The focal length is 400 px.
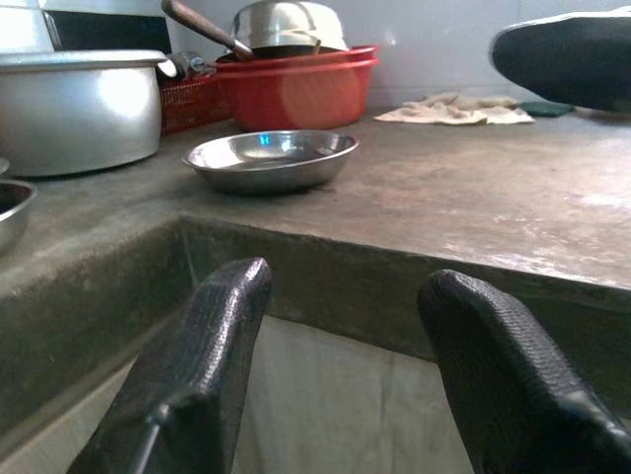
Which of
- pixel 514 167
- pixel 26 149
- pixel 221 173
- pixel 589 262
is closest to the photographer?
pixel 589 262

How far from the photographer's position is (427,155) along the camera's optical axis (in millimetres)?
441

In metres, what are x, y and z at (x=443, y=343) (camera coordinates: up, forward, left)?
(-0.024, 0.090, -0.028)

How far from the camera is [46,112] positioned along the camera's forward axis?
0.413m

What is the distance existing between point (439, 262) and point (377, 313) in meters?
0.060

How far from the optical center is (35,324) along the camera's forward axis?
0.237 m

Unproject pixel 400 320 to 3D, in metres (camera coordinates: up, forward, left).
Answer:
(-0.053, 0.259, -0.055)

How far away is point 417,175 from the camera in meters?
0.379

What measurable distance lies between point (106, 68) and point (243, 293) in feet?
1.459

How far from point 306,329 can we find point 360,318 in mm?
63

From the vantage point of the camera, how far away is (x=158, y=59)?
0.481 m

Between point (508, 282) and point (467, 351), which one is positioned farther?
point (508, 282)

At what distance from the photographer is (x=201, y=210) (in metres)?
0.328

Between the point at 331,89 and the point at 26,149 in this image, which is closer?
the point at 26,149

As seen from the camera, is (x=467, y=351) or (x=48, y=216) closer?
(x=467, y=351)

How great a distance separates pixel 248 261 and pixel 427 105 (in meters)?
0.697

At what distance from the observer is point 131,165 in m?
0.498

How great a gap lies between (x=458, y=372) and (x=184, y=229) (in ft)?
0.929

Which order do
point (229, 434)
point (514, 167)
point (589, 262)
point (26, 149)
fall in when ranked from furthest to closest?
point (26, 149) → point (514, 167) → point (589, 262) → point (229, 434)

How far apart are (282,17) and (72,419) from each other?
0.552 m

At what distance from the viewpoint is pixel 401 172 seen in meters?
0.389

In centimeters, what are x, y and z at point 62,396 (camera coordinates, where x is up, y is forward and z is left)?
(-10.3, 26.1, 16.5)

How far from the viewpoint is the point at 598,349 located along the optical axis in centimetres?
20.1
